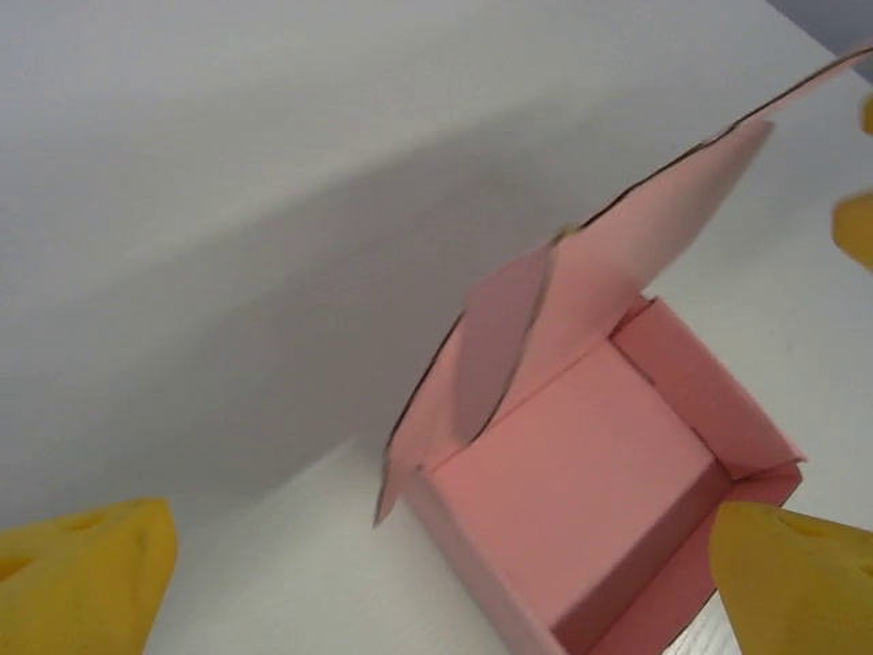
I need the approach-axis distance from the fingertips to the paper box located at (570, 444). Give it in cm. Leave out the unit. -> 14
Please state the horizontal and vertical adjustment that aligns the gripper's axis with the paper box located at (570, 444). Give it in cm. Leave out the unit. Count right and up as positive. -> [6, -9]
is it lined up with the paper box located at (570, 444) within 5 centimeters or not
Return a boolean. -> False
